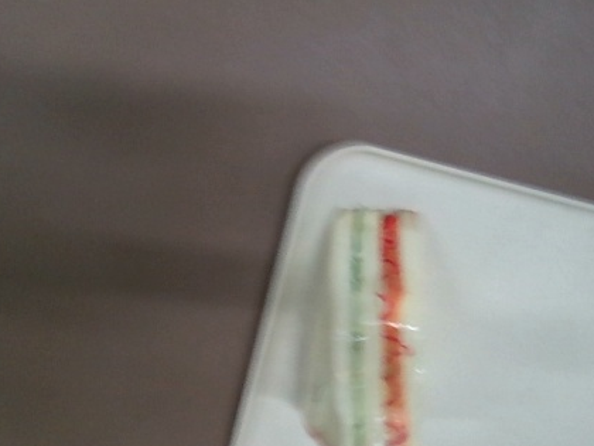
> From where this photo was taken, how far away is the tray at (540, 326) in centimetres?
34.6cm
